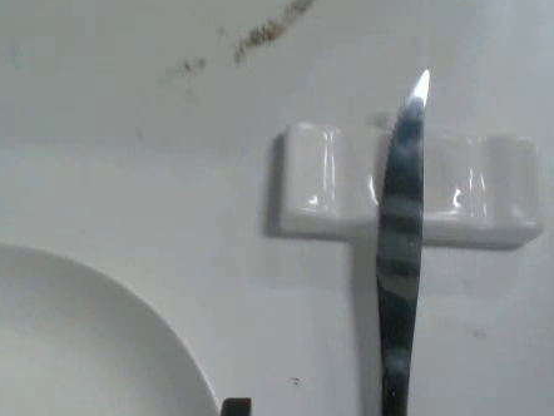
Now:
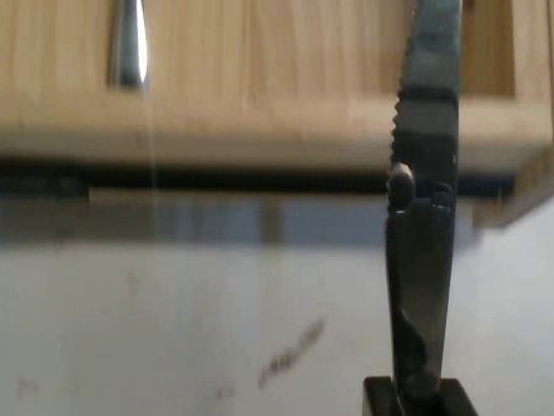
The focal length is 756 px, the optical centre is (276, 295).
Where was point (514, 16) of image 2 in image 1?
out of view
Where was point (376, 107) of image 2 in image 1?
out of view
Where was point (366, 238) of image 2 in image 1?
out of view
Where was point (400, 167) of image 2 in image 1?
moved
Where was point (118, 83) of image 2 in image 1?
out of view
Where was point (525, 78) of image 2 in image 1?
out of view
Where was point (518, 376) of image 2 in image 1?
[546, 62]
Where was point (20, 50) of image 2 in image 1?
out of view
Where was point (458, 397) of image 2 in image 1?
on the gripper
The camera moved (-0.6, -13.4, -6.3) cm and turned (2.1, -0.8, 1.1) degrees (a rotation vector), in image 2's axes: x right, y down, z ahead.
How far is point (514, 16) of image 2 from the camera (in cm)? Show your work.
Match in image 1: out of view, so can't triangulate
Depth by eye ≈ 30.8 cm
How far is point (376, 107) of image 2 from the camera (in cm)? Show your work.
Match in image 1: out of view, so can't triangulate
Depth by eye ≈ 28.6 cm
